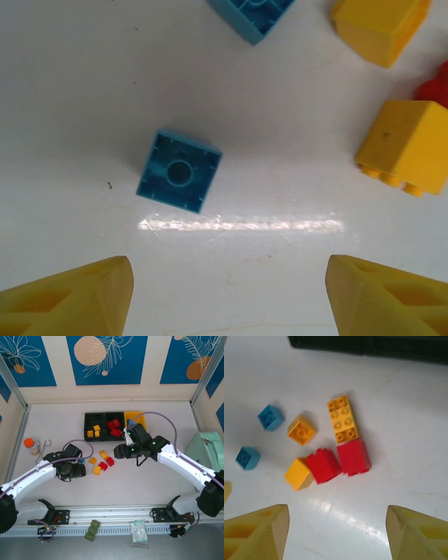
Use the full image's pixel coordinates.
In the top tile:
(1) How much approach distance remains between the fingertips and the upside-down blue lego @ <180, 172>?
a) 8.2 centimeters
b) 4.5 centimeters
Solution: b) 4.5 centimeters
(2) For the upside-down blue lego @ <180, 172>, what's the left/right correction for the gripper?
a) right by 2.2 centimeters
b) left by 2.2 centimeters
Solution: b) left by 2.2 centimeters
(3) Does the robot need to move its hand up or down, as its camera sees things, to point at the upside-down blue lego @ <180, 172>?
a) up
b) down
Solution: a) up
